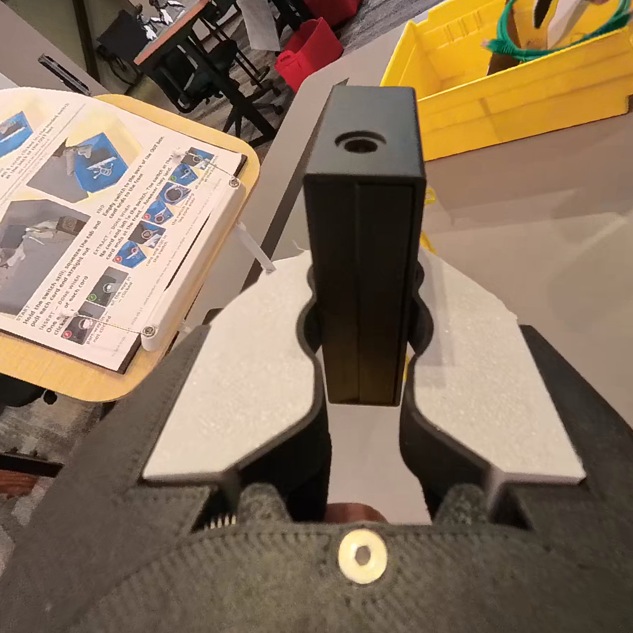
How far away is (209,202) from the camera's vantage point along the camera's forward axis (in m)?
0.466

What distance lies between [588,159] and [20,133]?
64.8 centimetres

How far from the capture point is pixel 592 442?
6.3cm

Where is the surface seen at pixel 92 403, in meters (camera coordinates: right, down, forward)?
(-1.298, 0.498, 2.566)

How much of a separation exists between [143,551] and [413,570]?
0.119ft

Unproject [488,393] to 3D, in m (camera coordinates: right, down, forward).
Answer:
(0.033, 0.015, 0.073)

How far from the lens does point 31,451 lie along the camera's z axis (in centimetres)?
276.1

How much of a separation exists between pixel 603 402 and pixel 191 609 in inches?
2.86

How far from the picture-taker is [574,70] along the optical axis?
33.4 cm

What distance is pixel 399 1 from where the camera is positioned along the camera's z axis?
261.5 cm

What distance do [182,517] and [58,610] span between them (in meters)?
0.015

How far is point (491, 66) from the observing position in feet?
1.419

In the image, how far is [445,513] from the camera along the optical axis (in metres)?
0.057

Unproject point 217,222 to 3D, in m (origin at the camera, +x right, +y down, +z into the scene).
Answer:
(-0.107, -0.106, 0.445)

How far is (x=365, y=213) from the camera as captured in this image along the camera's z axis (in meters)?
0.079

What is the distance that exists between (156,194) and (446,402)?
0.476m

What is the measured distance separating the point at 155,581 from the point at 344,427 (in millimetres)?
385

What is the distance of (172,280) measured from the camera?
0.439 metres
